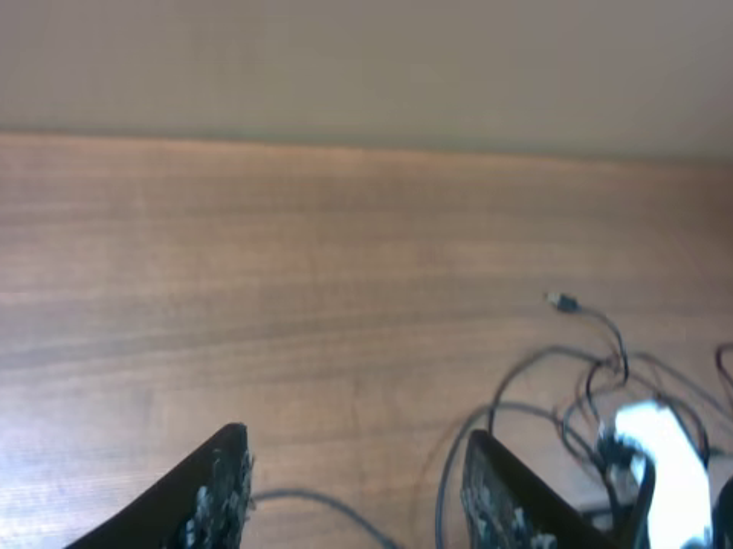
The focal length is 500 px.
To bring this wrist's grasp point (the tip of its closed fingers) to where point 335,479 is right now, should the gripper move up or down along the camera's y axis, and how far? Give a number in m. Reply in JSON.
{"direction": "down", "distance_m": 0.126}

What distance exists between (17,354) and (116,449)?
0.374ft

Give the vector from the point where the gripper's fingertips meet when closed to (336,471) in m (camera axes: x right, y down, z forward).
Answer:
(-0.022, 0.121, 0.292)

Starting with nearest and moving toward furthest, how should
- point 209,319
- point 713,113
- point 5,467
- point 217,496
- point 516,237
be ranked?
point 217,496 < point 5,467 < point 209,319 < point 516,237 < point 713,113

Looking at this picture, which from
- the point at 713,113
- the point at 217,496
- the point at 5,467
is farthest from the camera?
the point at 713,113

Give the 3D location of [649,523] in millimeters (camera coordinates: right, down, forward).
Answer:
(154, 136, 268)

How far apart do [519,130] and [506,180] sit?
6.9cm

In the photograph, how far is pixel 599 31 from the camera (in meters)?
0.513

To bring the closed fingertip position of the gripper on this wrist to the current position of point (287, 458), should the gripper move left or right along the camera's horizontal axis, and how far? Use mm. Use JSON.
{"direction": "left", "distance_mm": 60}

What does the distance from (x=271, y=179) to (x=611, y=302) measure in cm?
39.3

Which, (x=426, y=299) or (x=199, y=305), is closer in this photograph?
(x=199, y=305)

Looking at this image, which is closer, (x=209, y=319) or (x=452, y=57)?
(x=209, y=319)

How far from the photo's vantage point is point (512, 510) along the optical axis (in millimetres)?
67

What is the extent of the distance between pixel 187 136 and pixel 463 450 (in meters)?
0.432

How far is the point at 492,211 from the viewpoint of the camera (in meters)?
0.576

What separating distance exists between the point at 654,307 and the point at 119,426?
1.777 ft

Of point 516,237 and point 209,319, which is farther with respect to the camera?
point 516,237

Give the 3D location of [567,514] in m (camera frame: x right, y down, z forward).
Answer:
(0.026, 0.031, 0.063)

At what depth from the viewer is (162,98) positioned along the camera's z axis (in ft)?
1.652

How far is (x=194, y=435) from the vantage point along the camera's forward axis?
14.99 inches

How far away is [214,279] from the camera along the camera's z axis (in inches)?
17.94

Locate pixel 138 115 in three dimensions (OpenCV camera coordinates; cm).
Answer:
(-24.0, -16.7, 51.5)

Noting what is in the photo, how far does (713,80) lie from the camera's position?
1.940ft

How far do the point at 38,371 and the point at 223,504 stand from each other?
386 mm

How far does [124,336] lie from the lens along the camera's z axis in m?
0.410

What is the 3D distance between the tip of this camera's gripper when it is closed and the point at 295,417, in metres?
0.324

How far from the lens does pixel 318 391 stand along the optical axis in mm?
419
